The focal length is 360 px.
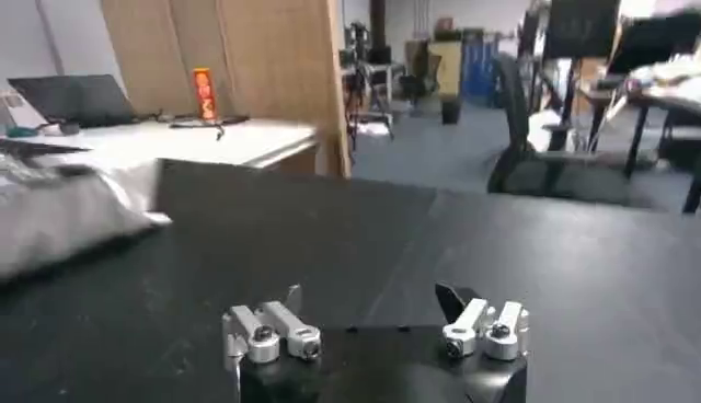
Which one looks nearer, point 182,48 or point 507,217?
point 507,217

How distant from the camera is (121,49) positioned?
79.16 inches

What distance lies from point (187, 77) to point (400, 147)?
112.69 inches

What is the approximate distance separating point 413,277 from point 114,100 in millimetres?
1622

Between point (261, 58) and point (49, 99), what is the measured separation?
84.7 centimetres

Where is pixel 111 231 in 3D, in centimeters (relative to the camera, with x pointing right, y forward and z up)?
(-33.8, 49.3, -3.6)

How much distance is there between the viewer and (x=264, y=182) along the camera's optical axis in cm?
74.8

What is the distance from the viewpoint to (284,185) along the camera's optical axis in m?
0.723

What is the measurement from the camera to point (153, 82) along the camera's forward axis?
78.44 inches

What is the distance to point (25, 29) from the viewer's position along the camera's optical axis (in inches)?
104.13

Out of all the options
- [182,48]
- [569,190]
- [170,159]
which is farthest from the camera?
[182,48]

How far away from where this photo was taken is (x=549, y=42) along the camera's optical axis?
203.9cm

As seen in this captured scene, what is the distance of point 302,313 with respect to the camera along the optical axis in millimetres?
359

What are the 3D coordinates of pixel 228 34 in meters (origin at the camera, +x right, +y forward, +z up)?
(-0.558, 1.580, 0.763)

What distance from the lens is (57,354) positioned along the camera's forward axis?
316mm

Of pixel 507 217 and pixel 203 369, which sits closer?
pixel 203 369

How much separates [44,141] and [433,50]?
563.4 centimetres

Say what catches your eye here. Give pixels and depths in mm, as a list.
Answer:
- blurred pale mass [66,208]: 447 mm
